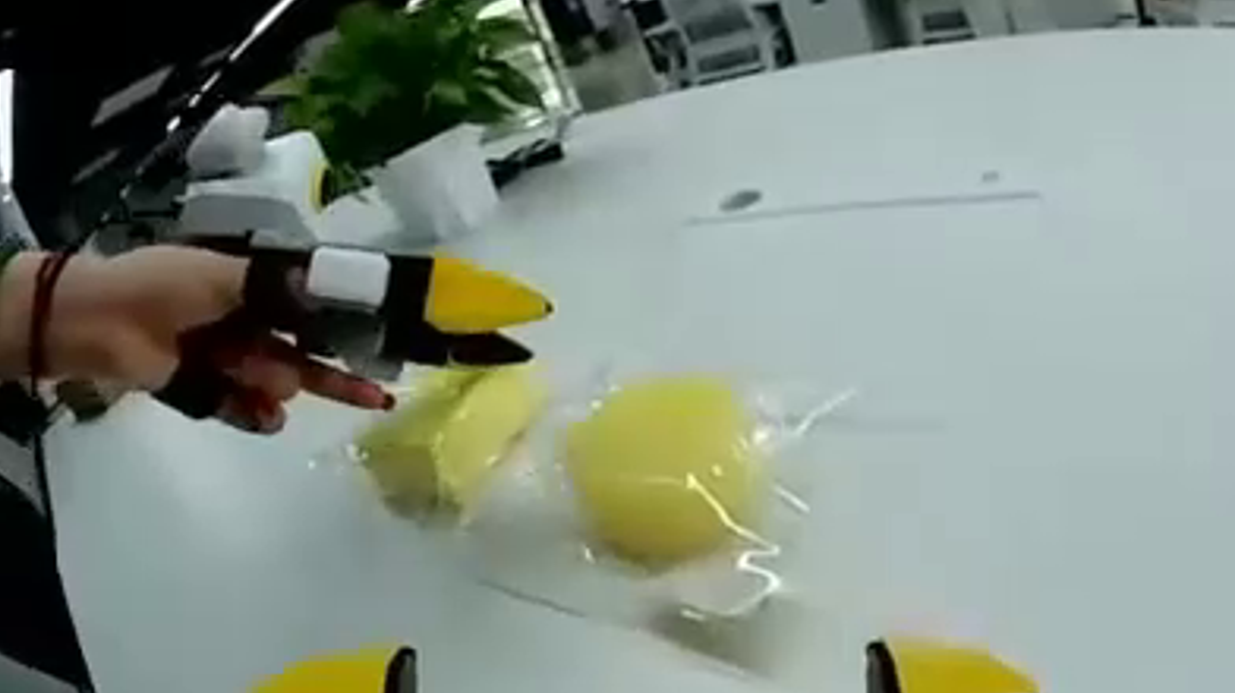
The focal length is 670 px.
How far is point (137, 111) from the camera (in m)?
4.593
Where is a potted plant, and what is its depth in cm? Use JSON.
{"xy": [401, 89], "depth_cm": 71.7}
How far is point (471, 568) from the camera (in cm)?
29.4
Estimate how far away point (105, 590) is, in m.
0.403
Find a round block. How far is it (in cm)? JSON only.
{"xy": [669, 467], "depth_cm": 24.6}
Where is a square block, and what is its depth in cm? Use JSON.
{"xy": [442, 436], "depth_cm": 33.5}
